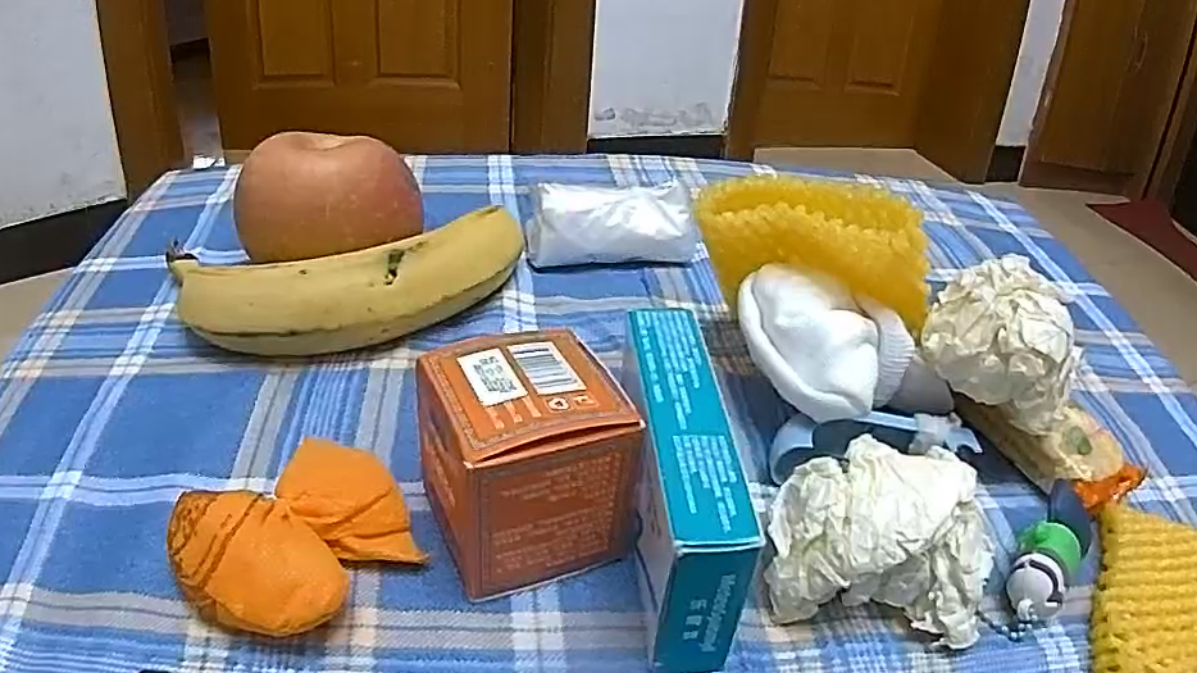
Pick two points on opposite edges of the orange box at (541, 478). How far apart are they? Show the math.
Physical span ≈ 6.4 cm
Edges: (502, 336), (568, 573)
Span in pixels = √((568 − 502)² + (573 − 336)²) = 246 px
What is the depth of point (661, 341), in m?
0.205
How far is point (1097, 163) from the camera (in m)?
2.090
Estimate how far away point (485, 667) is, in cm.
18.7
